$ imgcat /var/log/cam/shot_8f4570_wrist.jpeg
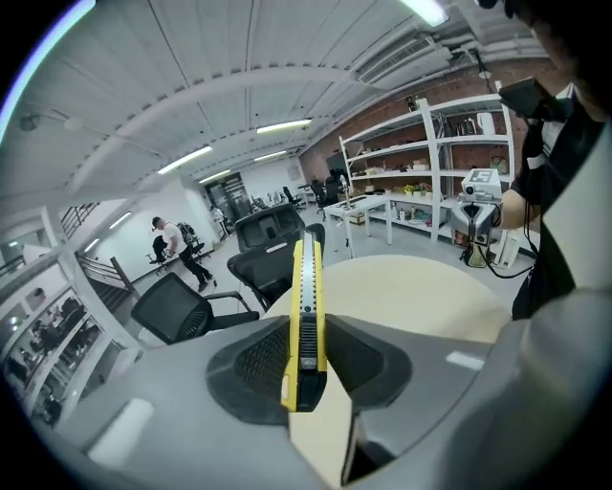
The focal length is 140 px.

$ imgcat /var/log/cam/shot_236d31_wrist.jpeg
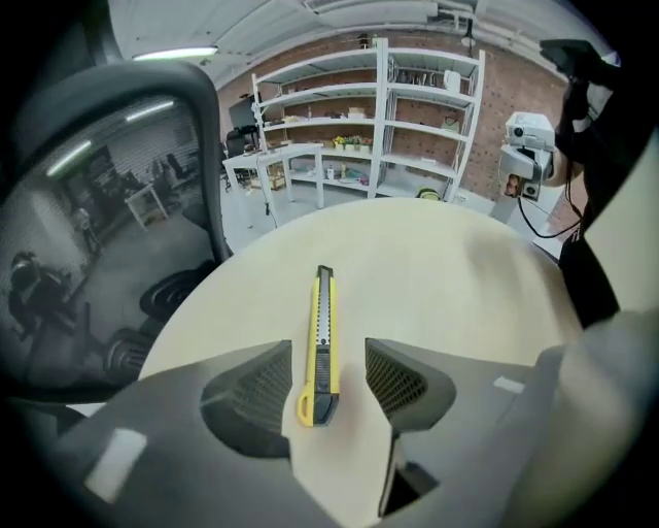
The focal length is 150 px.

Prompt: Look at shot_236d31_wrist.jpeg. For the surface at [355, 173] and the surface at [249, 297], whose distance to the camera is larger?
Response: The surface at [355, 173].

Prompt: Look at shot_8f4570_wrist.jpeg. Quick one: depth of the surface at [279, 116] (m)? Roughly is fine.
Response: 2.6 m.

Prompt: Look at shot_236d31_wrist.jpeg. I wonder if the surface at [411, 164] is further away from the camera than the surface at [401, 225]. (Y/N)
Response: Y.

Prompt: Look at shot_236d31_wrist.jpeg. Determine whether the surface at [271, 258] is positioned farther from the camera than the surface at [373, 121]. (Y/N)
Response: N.

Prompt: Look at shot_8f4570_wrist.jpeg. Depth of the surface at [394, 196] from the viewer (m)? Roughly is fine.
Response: 2.4 m.

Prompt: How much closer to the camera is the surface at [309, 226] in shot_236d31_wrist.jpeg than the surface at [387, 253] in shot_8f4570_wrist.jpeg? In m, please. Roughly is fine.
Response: 1.7 m.

